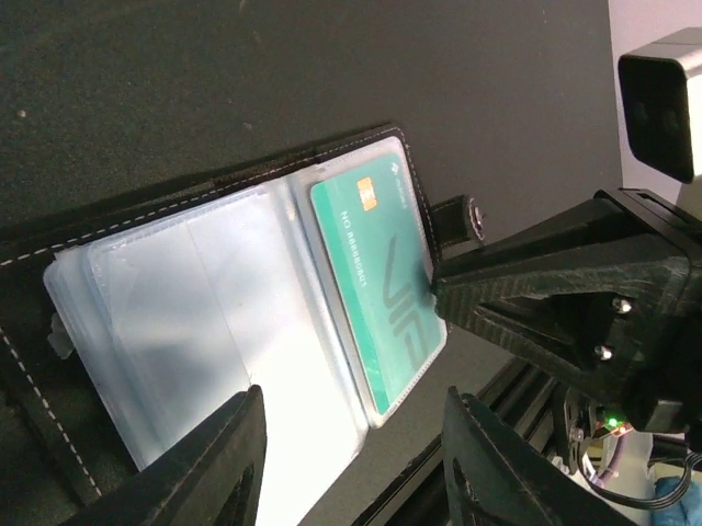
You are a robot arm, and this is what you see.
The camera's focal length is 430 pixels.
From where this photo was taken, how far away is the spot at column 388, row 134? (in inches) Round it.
Around 7in
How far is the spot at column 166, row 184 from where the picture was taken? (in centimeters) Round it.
Around 11cm
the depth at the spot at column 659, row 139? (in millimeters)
Around 147mm
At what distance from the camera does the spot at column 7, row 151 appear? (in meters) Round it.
Around 0.09m
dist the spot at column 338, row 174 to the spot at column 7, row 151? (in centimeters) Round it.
Around 9cm
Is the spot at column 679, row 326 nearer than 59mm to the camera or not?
No
